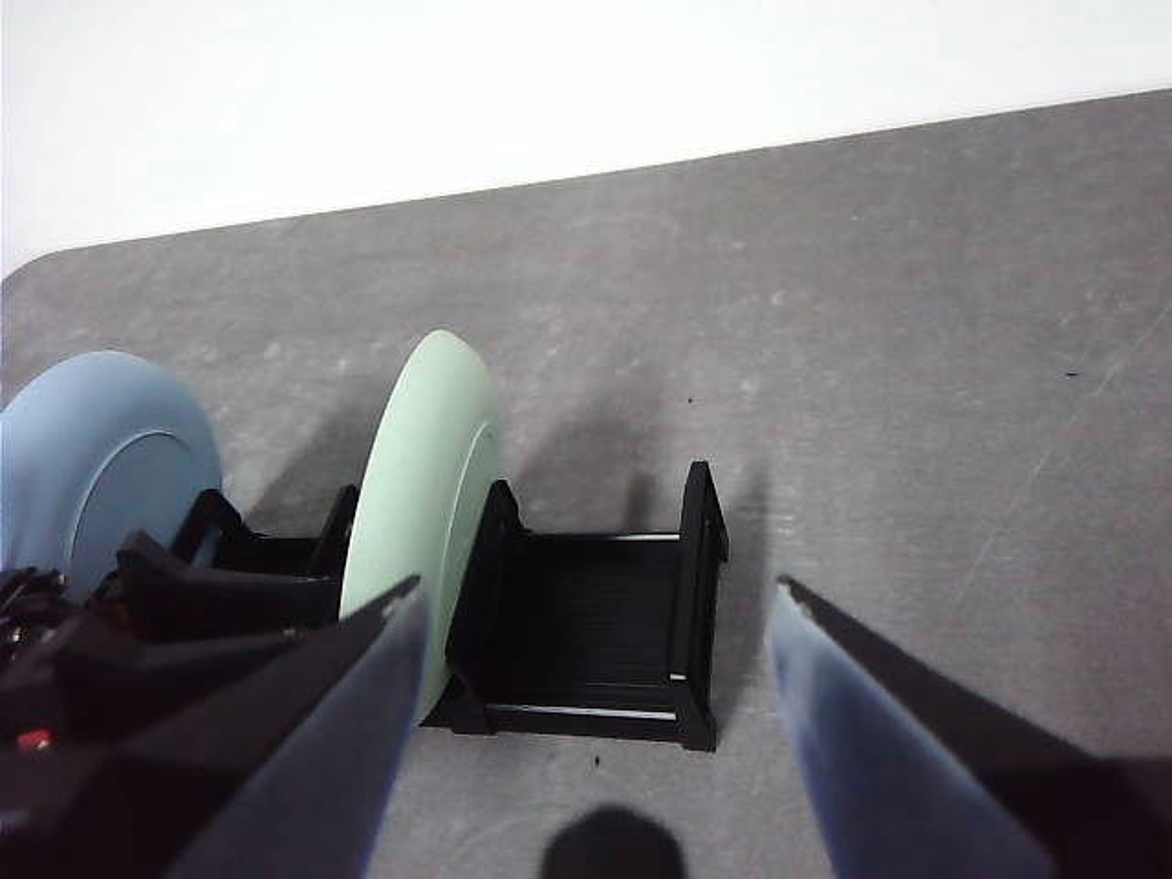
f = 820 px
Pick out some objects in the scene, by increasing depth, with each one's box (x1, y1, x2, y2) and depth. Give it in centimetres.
1. green plate: [341, 330, 500, 720], 32.4 cm
2. blue plate: [0, 352, 222, 602], 40.0 cm

